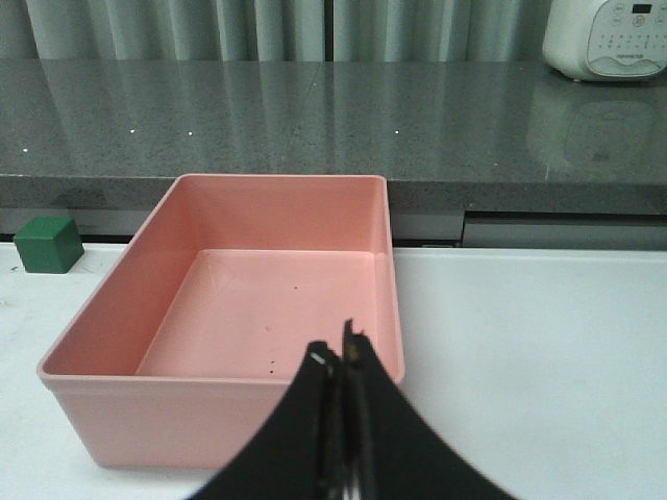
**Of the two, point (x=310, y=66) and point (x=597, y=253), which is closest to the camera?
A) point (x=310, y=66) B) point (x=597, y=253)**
B)

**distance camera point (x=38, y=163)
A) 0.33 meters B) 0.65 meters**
B)

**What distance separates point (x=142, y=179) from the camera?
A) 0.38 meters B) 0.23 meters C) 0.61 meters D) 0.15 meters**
C)

